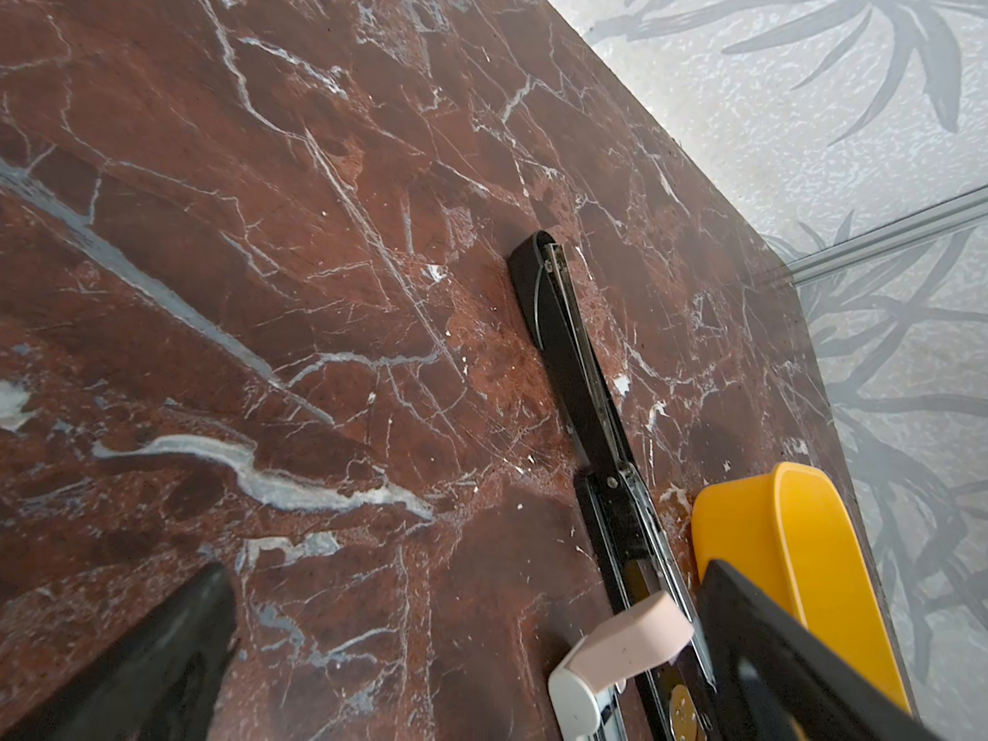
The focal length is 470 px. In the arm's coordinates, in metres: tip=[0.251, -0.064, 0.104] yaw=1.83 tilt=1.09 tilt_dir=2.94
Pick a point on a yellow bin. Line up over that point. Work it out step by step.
Yellow bin: pixel (772, 521)
Spot straight below the gripper: (274, 583)
Error right in the picture: about 0.281 m
Error up in the picture: about 0.027 m
Picture right, in the arm's axes = (cos(yaw), sin(yaw)) = (cos(1.83), sin(1.83)) = (-0.256, 0.967)
Picture up, in the arm's axes = (-sin(yaw), cos(yaw)) = (-0.967, -0.256)
Move = error right * picture right + error up * picture up = 0.281 * (-0.256, 0.967) + 0.027 * (-0.967, -0.256) = (-0.098, 0.265) m
New position = tip + move = (0.251, -0.064) + (-0.098, 0.265) = (0.153, 0.201) m
Distance to move = sqrt((-0.098)^2 + 0.265^2) = 0.283 m
Lined up before moving (within 0.02 m)? 0.283 >= 0.02, so no
